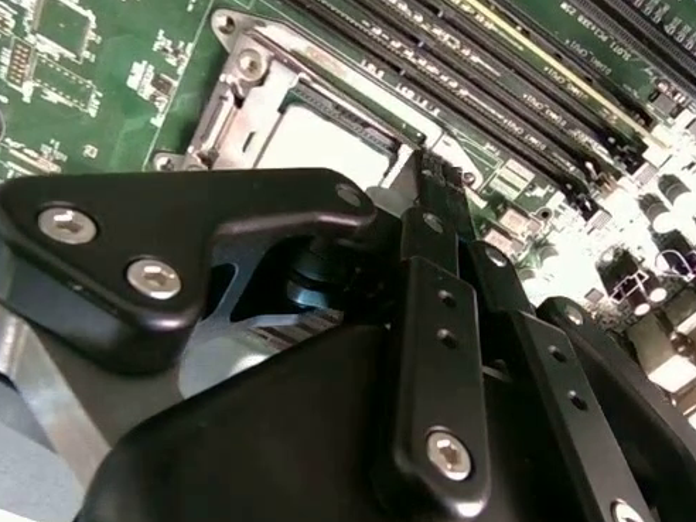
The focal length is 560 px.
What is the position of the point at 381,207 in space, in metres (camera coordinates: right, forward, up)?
(0.008, 0.132, 0.012)

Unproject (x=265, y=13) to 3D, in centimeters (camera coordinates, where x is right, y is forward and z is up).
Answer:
(-2.6, 18.2, 7.8)

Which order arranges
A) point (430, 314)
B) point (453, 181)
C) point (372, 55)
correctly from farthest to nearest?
point (372, 55) → point (453, 181) → point (430, 314)

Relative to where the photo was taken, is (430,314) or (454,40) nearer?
(430,314)

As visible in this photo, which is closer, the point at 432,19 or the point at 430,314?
the point at 430,314

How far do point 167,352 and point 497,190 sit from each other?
0.155 m

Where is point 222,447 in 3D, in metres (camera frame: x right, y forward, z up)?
(-0.014, 0.063, -0.021)

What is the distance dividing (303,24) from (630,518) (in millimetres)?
164

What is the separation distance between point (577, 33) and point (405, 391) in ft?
0.483

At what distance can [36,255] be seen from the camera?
0.235 feet

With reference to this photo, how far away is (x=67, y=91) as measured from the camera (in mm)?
203

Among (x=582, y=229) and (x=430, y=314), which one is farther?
(x=582, y=229)

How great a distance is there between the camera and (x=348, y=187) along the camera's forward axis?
122 mm

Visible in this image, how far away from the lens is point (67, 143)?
214 mm

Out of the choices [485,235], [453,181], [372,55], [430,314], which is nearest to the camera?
[430,314]

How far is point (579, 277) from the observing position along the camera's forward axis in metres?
0.220

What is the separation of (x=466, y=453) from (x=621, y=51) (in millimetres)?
156

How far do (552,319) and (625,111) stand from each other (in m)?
0.098

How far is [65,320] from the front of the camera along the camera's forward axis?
0.073m

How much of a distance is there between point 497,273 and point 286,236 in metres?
0.049

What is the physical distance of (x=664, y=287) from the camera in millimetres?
207

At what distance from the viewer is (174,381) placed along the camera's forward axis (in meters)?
0.078

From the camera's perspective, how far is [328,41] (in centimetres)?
18.3
